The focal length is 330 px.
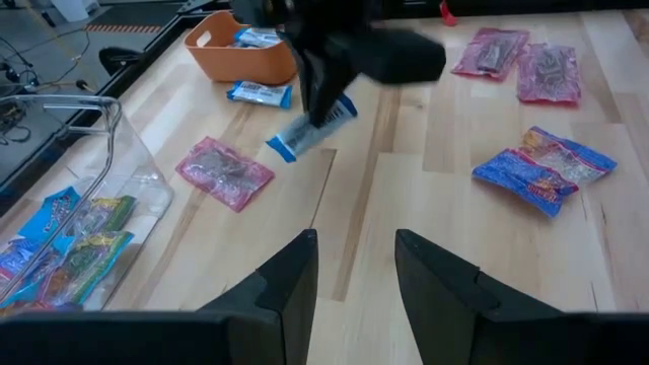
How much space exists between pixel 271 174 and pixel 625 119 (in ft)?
1.13

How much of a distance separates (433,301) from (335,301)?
18.3 centimetres

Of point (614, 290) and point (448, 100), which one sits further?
point (448, 100)

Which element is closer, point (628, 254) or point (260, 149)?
point (628, 254)

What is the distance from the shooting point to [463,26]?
18.04 inches

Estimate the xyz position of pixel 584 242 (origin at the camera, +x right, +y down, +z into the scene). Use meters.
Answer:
(0.192, 0.043, 0.242)

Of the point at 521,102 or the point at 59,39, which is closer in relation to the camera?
the point at 521,102

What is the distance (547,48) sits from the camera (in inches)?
15.49

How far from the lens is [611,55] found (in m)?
0.37

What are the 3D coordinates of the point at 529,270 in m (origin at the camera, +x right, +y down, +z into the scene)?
(0.147, 0.062, 0.237)

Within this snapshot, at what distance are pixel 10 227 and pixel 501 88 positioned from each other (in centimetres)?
56.0

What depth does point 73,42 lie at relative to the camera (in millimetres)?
2926

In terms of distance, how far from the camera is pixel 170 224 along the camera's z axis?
321mm

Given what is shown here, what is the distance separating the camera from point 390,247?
26.8 cm

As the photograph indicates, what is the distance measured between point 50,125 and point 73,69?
2.84m

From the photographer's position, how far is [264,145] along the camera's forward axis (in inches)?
14.58

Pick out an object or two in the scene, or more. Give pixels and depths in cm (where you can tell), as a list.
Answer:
- orange bowl [240,46]
- pink packet [224,172]: 35.0 cm

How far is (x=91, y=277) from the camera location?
27.2 centimetres
